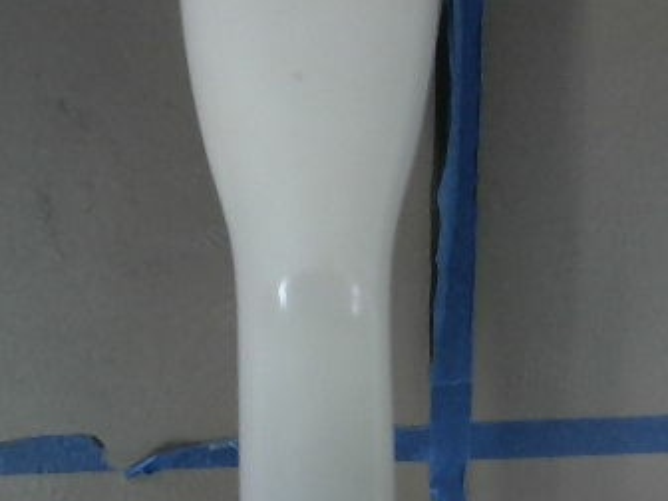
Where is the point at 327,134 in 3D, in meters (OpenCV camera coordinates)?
(-0.001, -0.017, 0.141)

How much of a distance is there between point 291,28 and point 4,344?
0.370ft

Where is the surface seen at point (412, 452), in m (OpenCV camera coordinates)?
(0.019, 0.049, 0.223)

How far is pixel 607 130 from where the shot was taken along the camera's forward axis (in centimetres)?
21.2

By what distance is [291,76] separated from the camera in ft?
0.457

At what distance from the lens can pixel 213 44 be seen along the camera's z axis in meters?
0.142

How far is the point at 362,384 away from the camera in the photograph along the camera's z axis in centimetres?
13.8

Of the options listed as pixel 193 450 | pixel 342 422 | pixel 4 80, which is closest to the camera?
pixel 342 422

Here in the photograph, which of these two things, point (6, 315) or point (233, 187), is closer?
point (233, 187)

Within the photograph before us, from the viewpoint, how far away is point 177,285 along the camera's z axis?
20.9 centimetres

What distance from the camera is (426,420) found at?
0.222 meters

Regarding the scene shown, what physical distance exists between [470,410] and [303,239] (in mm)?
98

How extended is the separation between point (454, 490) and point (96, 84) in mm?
128

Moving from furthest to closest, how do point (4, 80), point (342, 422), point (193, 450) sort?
point (193, 450) → point (4, 80) → point (342, 422)

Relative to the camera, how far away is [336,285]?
0.463 feet

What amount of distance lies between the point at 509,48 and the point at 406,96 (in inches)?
2.69

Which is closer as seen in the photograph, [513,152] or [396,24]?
[396,24]

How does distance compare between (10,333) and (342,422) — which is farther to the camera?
(10,333)

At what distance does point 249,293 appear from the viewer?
5.70 inches

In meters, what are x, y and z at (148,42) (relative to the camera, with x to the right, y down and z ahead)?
(-0.040, -0.044, 0.198)

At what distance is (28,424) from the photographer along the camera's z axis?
0.697ft

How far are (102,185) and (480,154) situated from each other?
0.275ft

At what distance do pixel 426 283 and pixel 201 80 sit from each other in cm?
8.7
